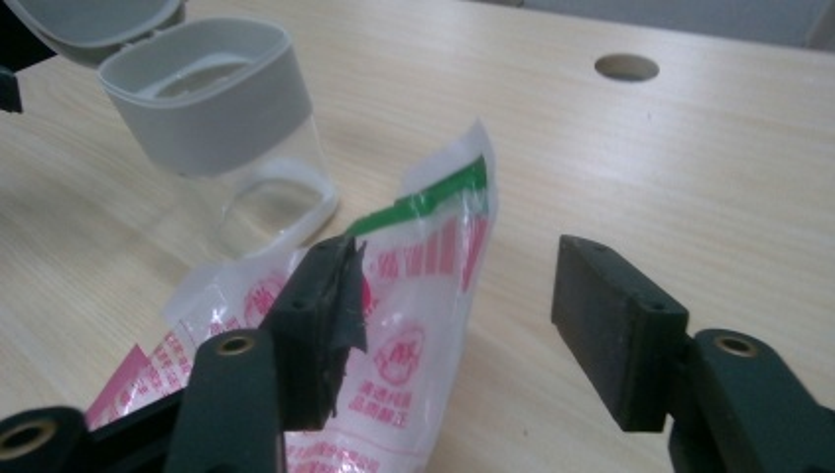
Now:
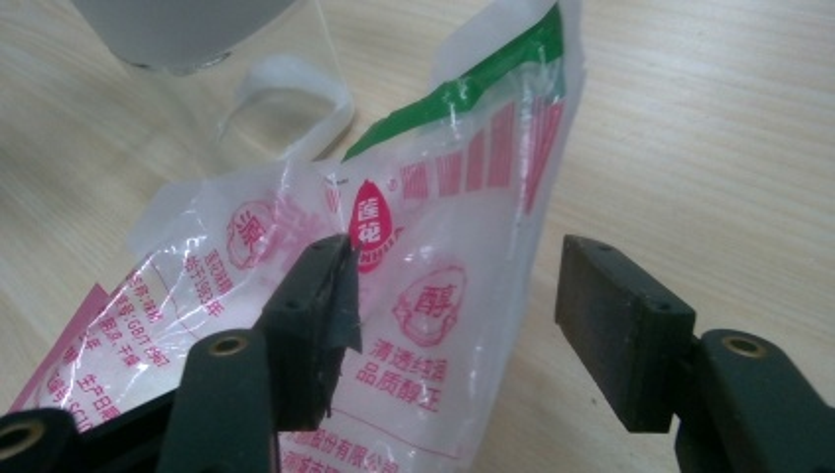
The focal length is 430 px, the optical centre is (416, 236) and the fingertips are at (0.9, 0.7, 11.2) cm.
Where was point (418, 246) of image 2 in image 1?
[391, 314]
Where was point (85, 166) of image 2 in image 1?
[98, 242]
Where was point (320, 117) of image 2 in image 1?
[309, 206]
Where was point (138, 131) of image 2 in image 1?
[148, 213]
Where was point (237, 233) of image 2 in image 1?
[253, 304]
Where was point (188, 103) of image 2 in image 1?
[207, 199]
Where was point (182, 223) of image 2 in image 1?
[206, 296]
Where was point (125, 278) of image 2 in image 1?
[163, 339]
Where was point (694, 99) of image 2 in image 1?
[603, 198]
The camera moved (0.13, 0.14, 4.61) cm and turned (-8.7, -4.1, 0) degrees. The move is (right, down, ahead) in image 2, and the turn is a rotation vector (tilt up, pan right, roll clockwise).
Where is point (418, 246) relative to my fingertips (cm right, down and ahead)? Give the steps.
In image 1: (391, 314)
Lens distortion: small
Without the rotation = (391, 314) rotated by (8.7, 4.1, 0) degrees = (422, 248)
Disparity in x = 422 − 418 = 4 px, too small to triangulate
Depth by eye ≈ 12.0 cm
Right of the camera = (x − centre x) × depth ÷ focal length = (418 − 416) × 12.0 ÷ 430 = 0.1 cm
Down from the camera = (y − centre y) × depth ÷ focal length = (246 − 236) × 12.0 ÷ 430 = 0.3 cm
Offset = (right, down, depth) − fingertips = (0.1, 0.3, 12.0) − (0.9, 0.7, 11.2) = (-0.8, -0.4, 0.8) cm
Between the fingers? maybe
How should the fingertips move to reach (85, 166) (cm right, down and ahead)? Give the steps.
In image 1: (98, 242)
Lens distortion: small
Without the rotation = (98, 242) rotated by (8.7, 4.1, 0) degrees = (141, 178)
Disparity in x = 141 − 85 = 56 px
Pixels from centre = 141 − 416 = -275 px
Depth = (focal length × move right − pixels from centre × move ahead) ÷ disparity = (430 × 0.13 − (-275) × 4.61) ÷ 56 = (55.9 − (-1267.75)) ÷ 56 = 1323.65 ÷ 56 = 23.6 cm
Right of the camera ≈ -18.3 cm
Down from the camera ≈ -3.9 cm
Offset = (right, down, depth) − fingertips = (-18.3, -3.9, 23.6) − (0.9, 0.7, 11.2) = (-19.2, -4.6, 12.4) cm
Between the fingers? no
